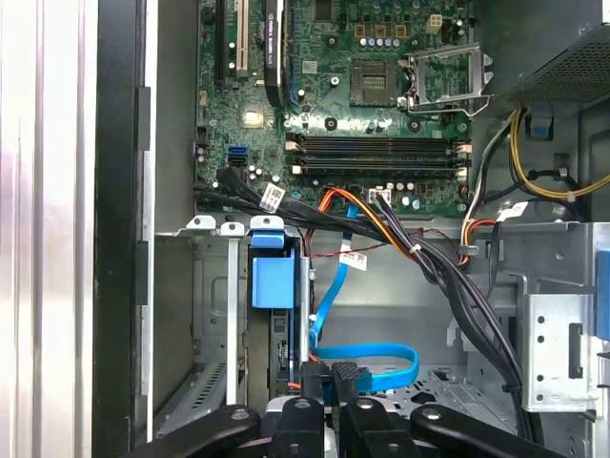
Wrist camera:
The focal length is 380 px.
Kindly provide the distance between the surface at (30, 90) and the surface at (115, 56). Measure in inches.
9.9 inches
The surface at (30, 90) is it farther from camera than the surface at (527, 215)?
Yes
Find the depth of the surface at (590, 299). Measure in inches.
7.6 inches
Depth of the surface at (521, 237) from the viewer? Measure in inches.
10.1 inches
